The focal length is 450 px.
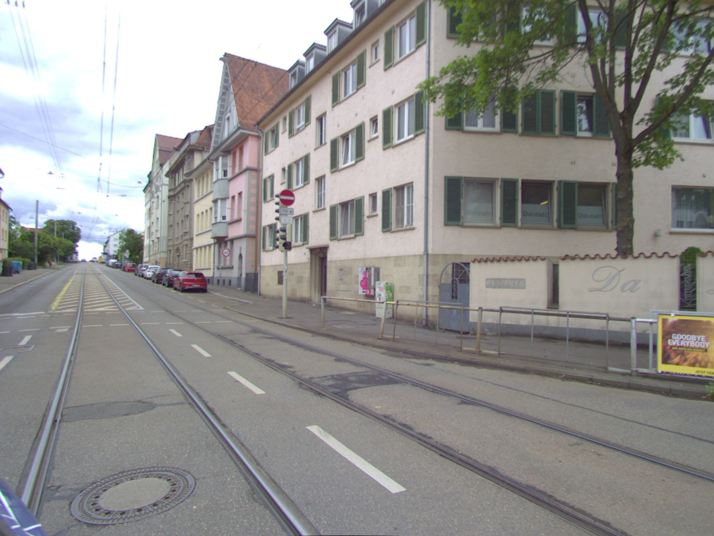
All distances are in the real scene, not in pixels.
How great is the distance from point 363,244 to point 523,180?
6.26 m

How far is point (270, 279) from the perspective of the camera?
26165mm

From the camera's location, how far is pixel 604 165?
48.3ft

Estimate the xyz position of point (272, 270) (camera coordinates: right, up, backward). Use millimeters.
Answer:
(-4923, -118, -25931)

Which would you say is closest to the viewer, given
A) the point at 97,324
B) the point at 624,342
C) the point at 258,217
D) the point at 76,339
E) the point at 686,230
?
the point at 624,342

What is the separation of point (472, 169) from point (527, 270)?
4.27 metres

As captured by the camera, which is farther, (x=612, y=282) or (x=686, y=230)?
(x=686, y=230)

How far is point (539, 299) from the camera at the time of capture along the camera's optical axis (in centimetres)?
1110

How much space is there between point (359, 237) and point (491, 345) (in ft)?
27.4

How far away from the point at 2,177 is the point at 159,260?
87.8 feet

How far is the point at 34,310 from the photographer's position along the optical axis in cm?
1870

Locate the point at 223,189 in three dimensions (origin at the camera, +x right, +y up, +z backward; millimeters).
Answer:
(-10460, 6009, -34691)

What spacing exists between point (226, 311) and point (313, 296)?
4.16 m

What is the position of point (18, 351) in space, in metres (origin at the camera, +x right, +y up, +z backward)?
(-7.25, -1.74, -9.41)

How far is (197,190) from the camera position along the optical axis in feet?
145

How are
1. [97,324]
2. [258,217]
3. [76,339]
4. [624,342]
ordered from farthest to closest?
[258,217] → [97,324] → [76,339] → [624,342]

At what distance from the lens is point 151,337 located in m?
11.2

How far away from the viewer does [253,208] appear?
3084 centimetres

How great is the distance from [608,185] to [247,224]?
2242cm

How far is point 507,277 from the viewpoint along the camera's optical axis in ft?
38.8

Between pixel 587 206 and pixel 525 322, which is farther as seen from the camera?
pixel 587 206

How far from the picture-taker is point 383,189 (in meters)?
16.4

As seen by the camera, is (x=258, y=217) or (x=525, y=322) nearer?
(x=525, y=322)
